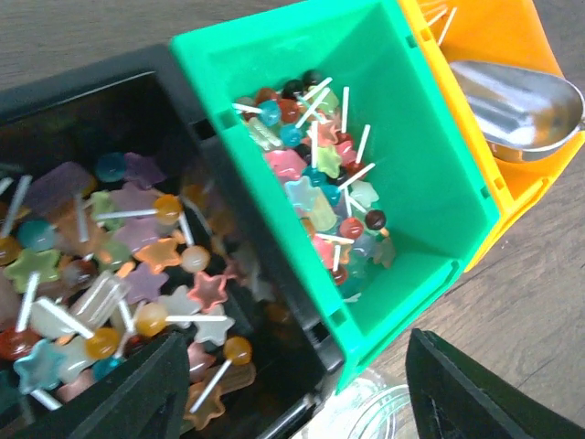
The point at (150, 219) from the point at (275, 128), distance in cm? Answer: In the real scene, the point at (150, 219) and the point at (275, 128) are separated by 9.0 centimetres, point to point.
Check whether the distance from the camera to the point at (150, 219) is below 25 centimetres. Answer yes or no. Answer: Yes.
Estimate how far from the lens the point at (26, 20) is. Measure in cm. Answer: The distance between the lens and the point at (26, 20) is 17.9 centimetres.
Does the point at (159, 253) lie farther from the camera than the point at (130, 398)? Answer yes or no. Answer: Yes.
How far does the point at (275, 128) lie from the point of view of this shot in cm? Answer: Relative to the camera, the point at (275, 128) sits at a depth of 21.6 centimetres.
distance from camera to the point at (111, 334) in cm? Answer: The camera sees the point at (111, 334) at a depth of 16.7 centimetres.
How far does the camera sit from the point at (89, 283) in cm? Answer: The point at (89, 283) lies at roughly 16.5 centimetres from the camera.
